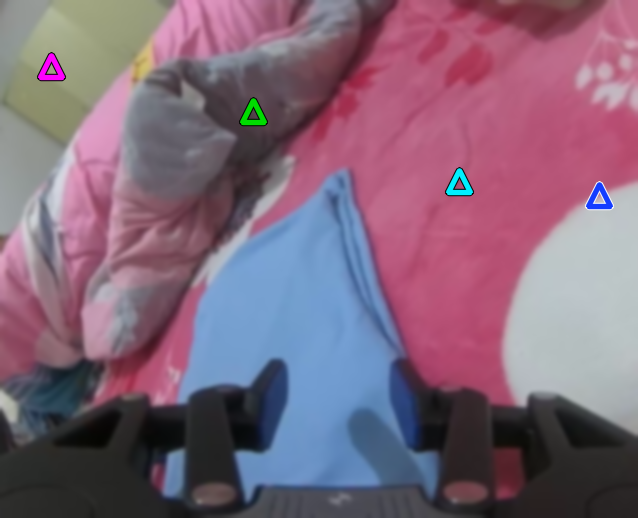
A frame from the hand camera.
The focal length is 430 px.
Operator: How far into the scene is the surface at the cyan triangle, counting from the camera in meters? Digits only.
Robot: 0.22
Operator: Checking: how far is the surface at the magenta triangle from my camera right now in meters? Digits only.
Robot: 1.92
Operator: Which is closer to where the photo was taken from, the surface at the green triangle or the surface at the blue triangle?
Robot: surface at the blue triangle
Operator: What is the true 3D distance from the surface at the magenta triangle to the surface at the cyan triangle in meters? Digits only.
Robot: 2.57
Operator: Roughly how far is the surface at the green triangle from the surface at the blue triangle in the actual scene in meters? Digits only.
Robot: 0.45
